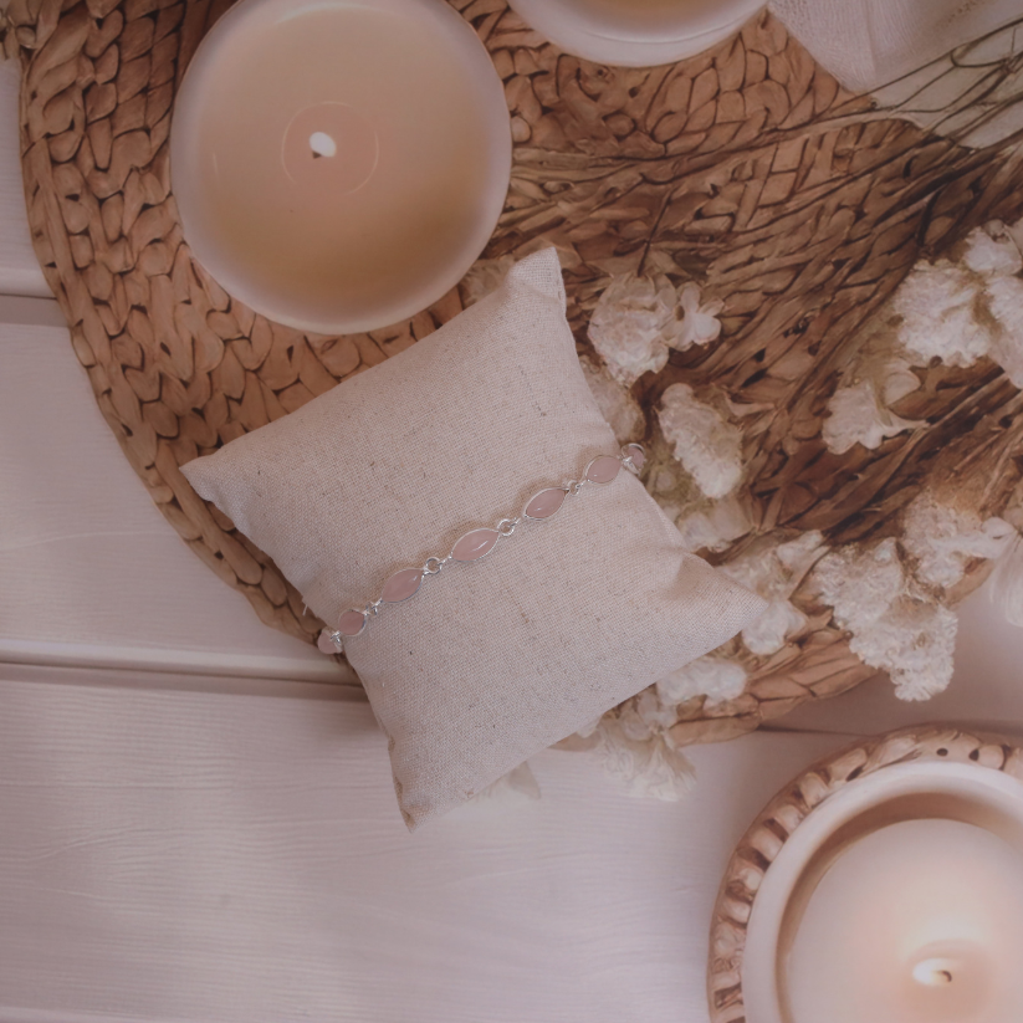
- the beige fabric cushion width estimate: 7.6 centimeters
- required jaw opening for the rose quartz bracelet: 0.5 centimeters
